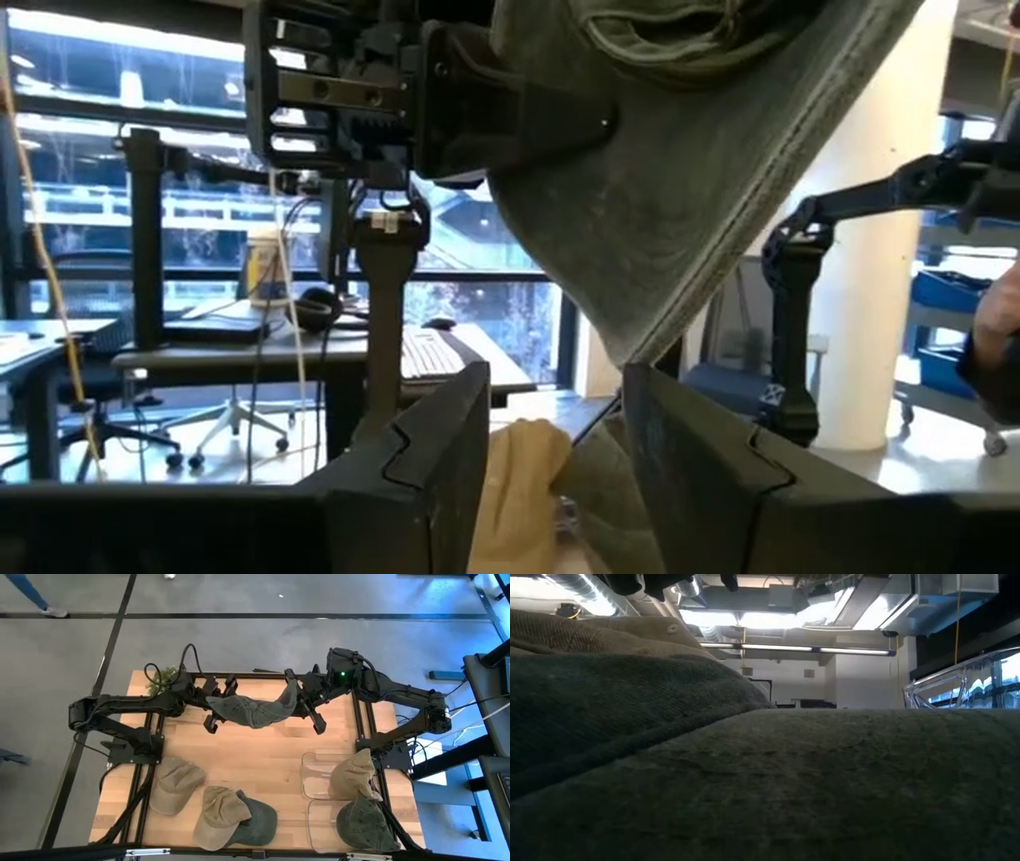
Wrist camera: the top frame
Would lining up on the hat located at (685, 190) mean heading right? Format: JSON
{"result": true}

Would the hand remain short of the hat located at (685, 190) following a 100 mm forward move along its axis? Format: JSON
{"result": false}

